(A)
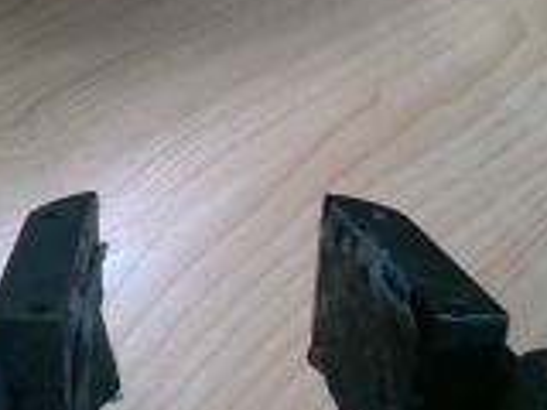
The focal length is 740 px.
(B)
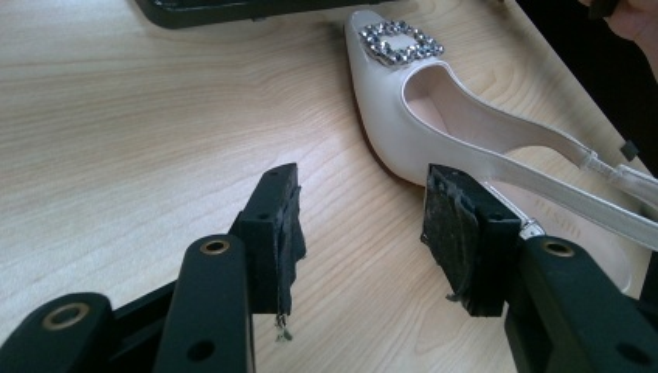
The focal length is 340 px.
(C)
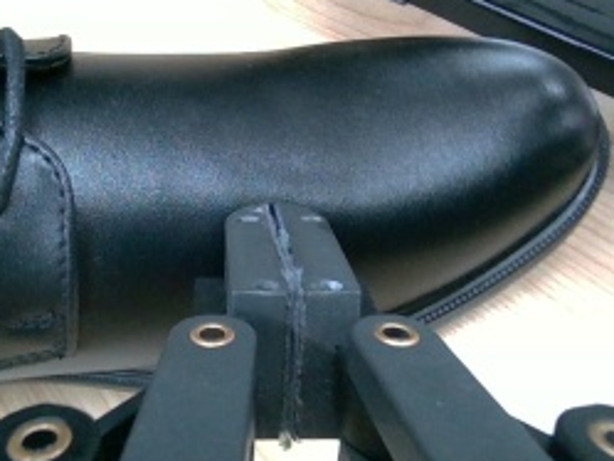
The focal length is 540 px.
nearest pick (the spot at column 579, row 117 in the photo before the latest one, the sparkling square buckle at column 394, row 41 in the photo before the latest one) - the sparkling square buckle at column 394, row 41 in the photo before the latest one
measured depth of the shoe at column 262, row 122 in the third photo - 10.2 cm
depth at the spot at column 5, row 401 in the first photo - 6.7 cm
